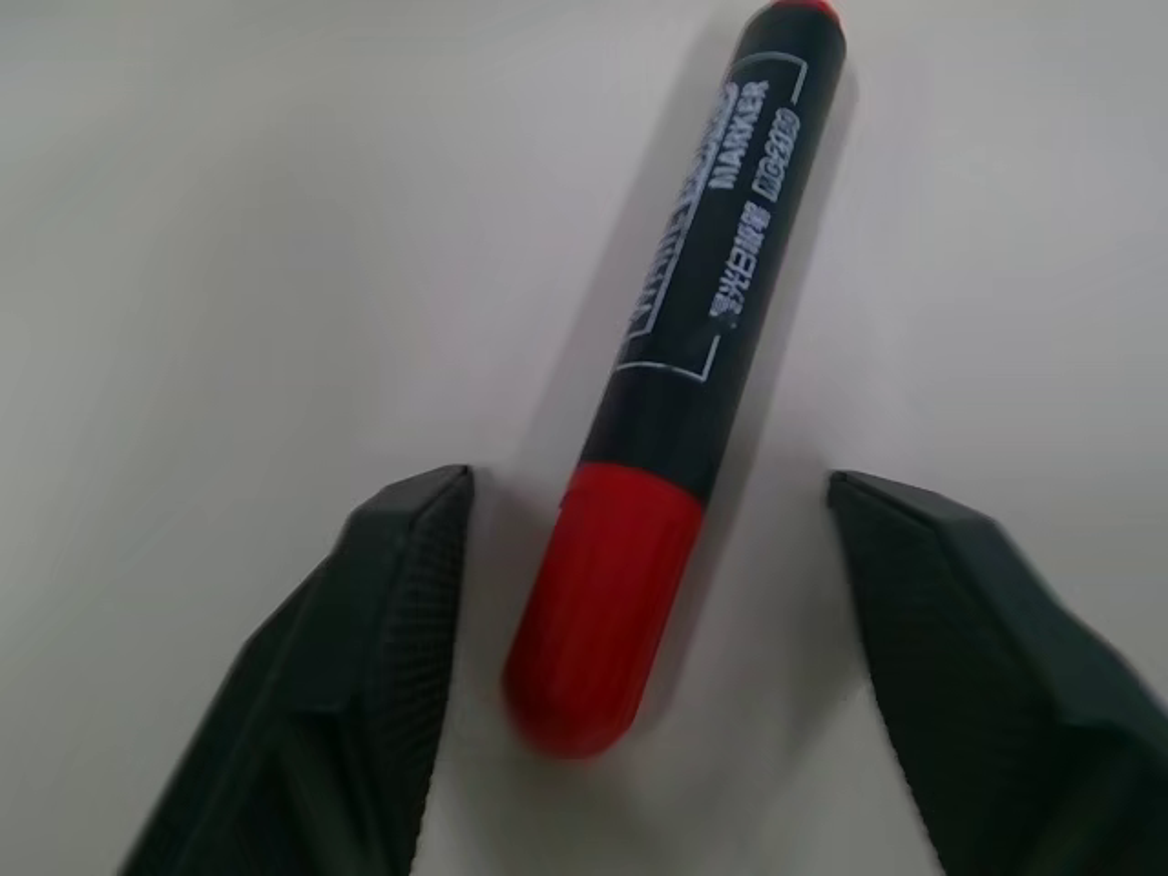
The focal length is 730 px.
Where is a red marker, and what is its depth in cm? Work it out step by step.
Position in the image: (643, 482)
Edges: (618, 354), (739, 395)
Apparent span = sqrt((739 - 618)**2 + (395 - 354)**2) = 128 px
Physical span ~ 1.7 cm
Distance = focal length * physical span / apparent span = 730 * 1.7 / 128 = 9.7 cm
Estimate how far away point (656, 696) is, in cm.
9.6
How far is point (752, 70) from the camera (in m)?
0.11
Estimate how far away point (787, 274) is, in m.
0.12
